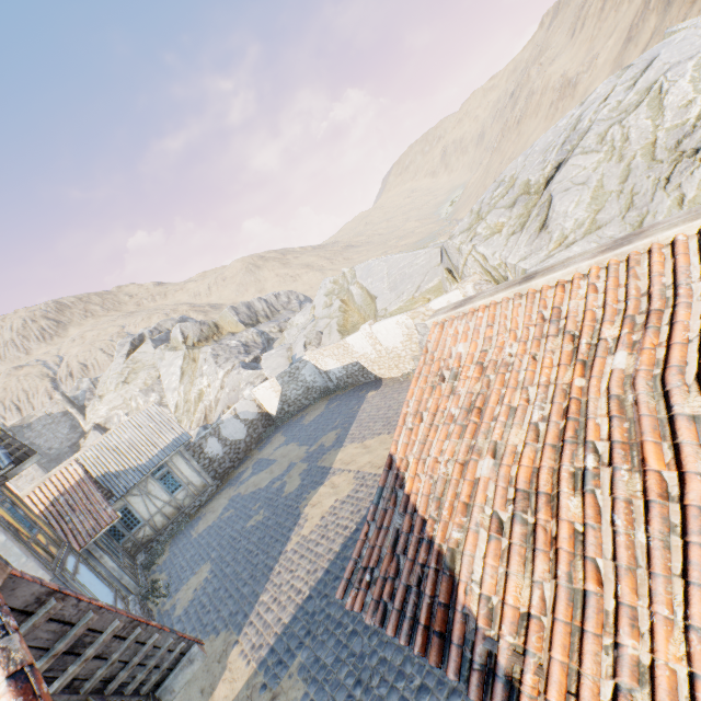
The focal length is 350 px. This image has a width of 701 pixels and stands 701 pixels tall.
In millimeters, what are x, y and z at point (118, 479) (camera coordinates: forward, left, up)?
(18703, 12362, -6868)

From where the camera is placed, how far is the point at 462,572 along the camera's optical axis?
3.09 metres

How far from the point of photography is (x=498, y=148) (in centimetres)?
7531

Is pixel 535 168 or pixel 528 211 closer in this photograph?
pixel 528 211

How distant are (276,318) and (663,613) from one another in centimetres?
4619

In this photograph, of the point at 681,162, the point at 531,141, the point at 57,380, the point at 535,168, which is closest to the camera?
the point at 681,162

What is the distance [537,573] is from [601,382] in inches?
67.8

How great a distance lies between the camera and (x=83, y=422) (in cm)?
4634

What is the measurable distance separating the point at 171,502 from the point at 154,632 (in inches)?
727

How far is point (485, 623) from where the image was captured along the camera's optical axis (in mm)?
2770

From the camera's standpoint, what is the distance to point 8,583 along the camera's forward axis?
7.28ft

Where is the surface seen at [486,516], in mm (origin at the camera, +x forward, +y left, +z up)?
(3293, -1281, -1559)

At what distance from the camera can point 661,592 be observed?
211 centimetres

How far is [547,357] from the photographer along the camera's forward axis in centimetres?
376

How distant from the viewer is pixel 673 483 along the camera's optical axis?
94.2 inches

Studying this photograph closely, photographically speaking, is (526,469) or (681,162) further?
(681,162)

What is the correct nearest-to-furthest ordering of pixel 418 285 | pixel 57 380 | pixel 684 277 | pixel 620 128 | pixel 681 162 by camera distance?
pixel 684 277, pixel 681 162, pixel 620 128, pixel 418 285, pixel 57 380

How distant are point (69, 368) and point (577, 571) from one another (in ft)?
313

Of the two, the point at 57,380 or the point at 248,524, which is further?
the point at 57,380

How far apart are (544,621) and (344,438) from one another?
1368 centimetres

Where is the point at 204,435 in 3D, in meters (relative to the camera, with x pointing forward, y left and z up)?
(21.91, 9.14, -5.31)

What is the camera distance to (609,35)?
51.1m

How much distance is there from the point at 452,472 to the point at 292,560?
8876 mm
